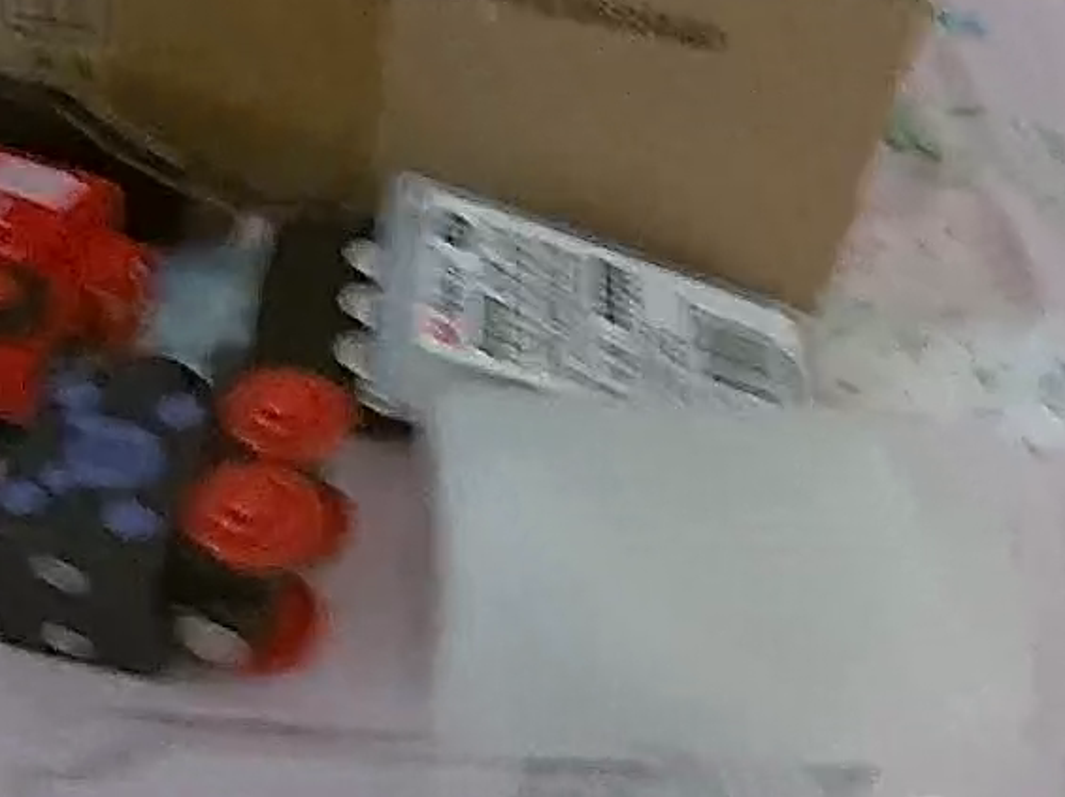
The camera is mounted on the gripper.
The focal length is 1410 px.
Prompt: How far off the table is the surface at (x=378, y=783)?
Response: 0.0 cm

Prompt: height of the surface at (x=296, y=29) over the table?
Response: 4.5 cm

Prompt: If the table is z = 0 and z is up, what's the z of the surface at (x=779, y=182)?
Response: 3.5 cm

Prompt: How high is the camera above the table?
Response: 17.5 cm

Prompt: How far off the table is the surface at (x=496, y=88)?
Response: 4.0 cm

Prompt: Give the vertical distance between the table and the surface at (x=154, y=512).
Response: 2.6 cm

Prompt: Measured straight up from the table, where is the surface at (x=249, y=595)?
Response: 1.9 cm

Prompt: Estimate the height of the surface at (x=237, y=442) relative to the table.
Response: 2.3 cm

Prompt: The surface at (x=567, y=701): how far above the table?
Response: 3.3 cm

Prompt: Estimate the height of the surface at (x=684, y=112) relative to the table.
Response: 4.5 cm

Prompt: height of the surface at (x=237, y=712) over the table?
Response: 0.0 cm

